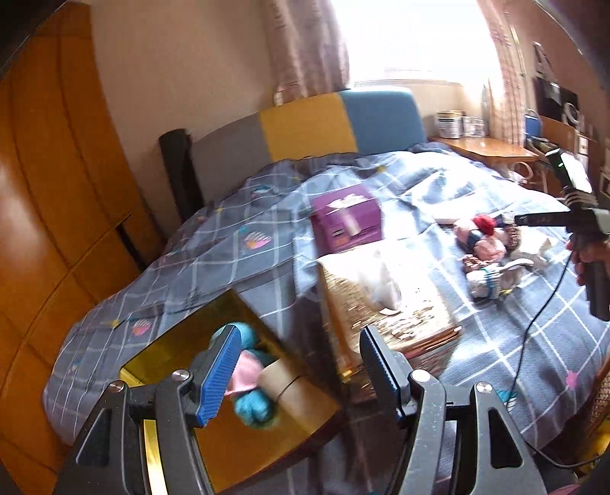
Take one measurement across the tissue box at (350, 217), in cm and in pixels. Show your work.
Actual size ≈ 10.9 cm
Opposite edges: (312, 228), (380, 209)
Apparent size = √((380 − 312)² + (228 − 209)²) = 71 px
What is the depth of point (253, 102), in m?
1.02
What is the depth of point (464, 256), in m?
0.37
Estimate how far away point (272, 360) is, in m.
0.30
